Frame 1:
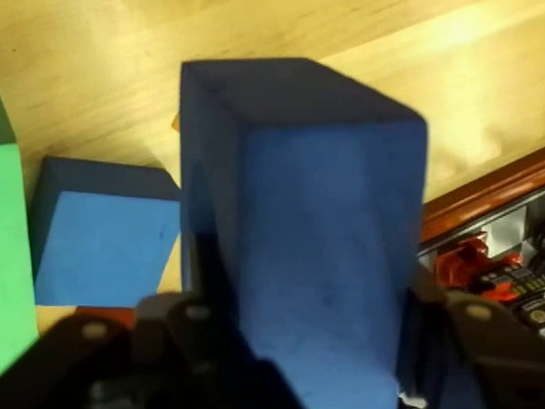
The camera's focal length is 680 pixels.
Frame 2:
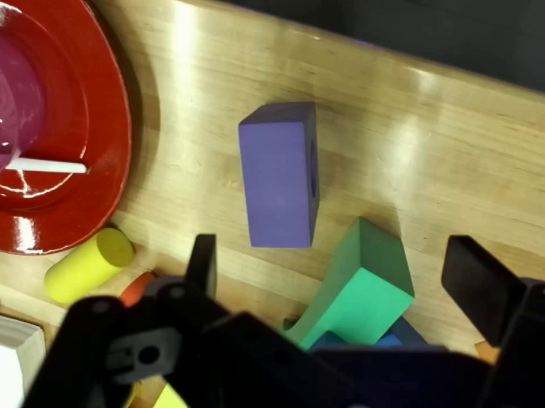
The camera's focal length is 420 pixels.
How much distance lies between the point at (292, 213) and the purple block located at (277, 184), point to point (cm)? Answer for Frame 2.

1.9 centimeters.

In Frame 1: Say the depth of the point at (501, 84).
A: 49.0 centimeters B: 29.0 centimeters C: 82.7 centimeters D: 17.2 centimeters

A

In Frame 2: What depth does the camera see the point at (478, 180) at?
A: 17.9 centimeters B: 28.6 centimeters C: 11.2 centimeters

B

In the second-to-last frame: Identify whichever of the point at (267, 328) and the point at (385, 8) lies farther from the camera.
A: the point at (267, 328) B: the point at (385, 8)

B

